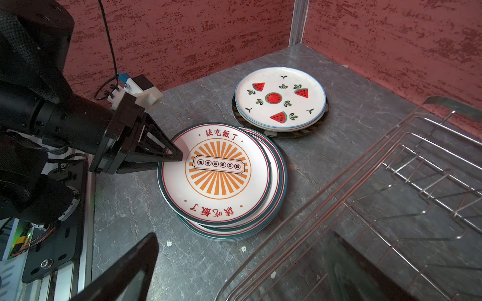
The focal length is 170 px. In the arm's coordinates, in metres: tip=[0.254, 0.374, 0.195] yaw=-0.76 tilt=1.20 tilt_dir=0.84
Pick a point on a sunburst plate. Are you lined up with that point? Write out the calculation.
Sunburst plate: at (218, 172)
Where the gripper would land, going straight down: (247, 279)
Gap right in the image: about -0.043 m
Gap up in the image: about 0.138 m
Image right, in the arm's axes = (cos(yaw), sin(yaw)) = (cos(-0.76), sin(-0.76)) = (0.725, -0.689)
Image up, in the arm's axes = (-sin(yaw), cos(yaw)) = (0.689, 0.725)
Move = gap right * image right + gap up * image up = -0.043 * (0.725, -0.689) + 0.138 * (0.689, 0.725) = (0.064, 0.130) m
New position = tip + move = (0.254, 0.374) + (0.064, 0.130) = (0.318, 0.504) m
Distance to move = sqrt(0.064^2 + 0.130^2) = 0.145 m
Lined up (within 0.02 m)? 0.145 >= 0.02, so no
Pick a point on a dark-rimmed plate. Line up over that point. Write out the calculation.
Dark-rimmed plate: at (287, 135)
Where the gripper would land, going straight down: (247, 279)
Gap right in the image: about 0.090 m
Gap up in the image: about 0.216 m
Image right, in the arm's axes = (cos(yaw), sin(yaw)) = (cos(-0.76), sin(-0.76)) = (0.725, -0.689)
Image up, in the arm's axes = (-sin(yaw), cos(yaw)) = (0.689, 0.725)
Move = gap right * image right + gap up * image up = 0.090 * (0.725, -0.689) + 0.216 * (0.689, 0.725) = (0.214, 0.095) m
New position = tip + move = (0.254, 0.374) + (0.214, 0.095) = (0.468, 0.469) m
Distance to move = sqrt(0.214^2 + 0.095^2) = 0.234 m
Lined up to begin with (within 0.02 m)? 0.234 >= 0.02, so no
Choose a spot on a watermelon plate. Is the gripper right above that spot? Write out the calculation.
Watermelon plate: at (280, 98)
Where the gripper would land, going straight down: (247, 279)
Gap right in the image: about 0.094 m
Gap up in the image: about 0.324 m
Image right, in the arm's axes = (cos(yaw), sin(yaw)) = (cos(-0.76), sin(-0.76)) = (0.725, -0.689)
Image up, in the arm's axes = (-sin(yaw), cos(yaw)) = (0.689, 0.725)
Move = gap right * image right + gap up * image up = 0.094 * (0.725, -0.689) + 0.324 * (0.689, 0.725) = (0.291, 0.170) m
New position = tip + move = (0.254, 0.374) + (0.291, 0.170) = (0.545, 0.544) m
Distance to move = sqrt(0.291^2 + 0.170^2) = 0.337 m
Lined up (within 0.02 m)? 0.337 >= 0.02, so no
